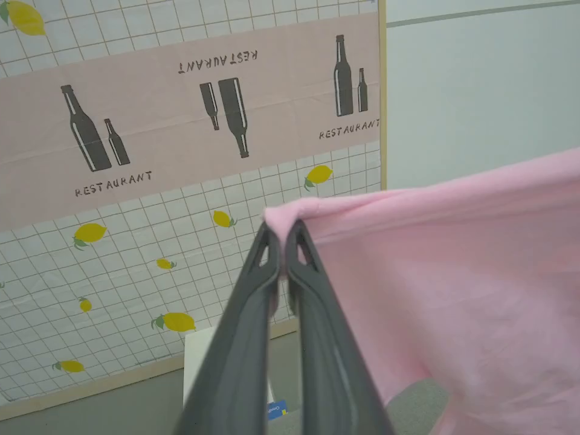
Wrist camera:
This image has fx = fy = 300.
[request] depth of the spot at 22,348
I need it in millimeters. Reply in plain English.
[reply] From where the picture was taken, the spot at 22,348 is about 748 mm away.
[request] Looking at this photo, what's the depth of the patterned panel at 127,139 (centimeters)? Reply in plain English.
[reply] The patterned panel at 127,139 is at a depth of 60.4 cm.
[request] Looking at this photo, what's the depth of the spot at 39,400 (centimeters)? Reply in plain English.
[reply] From the lens, the spot at 39,400 is about 84.3 cm away.
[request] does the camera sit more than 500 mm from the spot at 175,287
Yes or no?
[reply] Yes.
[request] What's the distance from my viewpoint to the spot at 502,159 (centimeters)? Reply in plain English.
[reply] The distance from the camera to the spot at 502,159 is 122.3 cm.
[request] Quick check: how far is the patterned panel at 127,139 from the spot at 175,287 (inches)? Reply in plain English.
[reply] Between the patterned panel at 127,139 and the spot at 175,287, the distance is 16.5 in.
